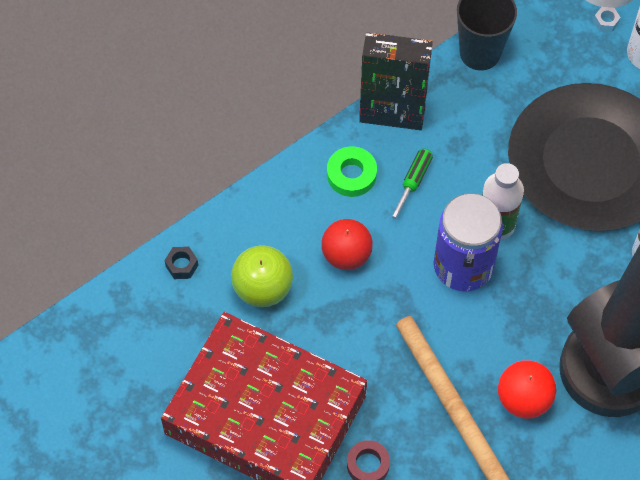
point (634, 153) distance from viewpoint: 2.27 metres.
Distance (the jar @ (467, 242), the screwdriver @ (414, 176)): 0.21 metres.
3D distance between the plate @ (581, 155) and the nut @ (609, 14): 0.24 metres.
the jar @ (467, 242) distance from lens: 2.06 metres.
